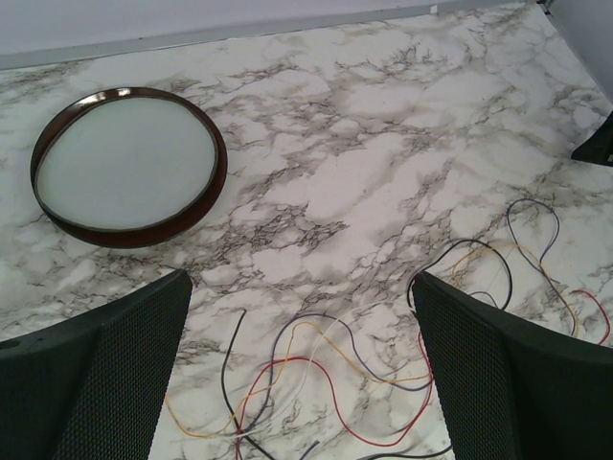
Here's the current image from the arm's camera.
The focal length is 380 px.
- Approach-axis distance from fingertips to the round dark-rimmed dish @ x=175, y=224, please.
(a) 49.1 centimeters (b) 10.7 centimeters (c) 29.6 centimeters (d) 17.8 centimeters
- d
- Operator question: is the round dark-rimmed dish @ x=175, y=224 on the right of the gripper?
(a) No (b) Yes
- a
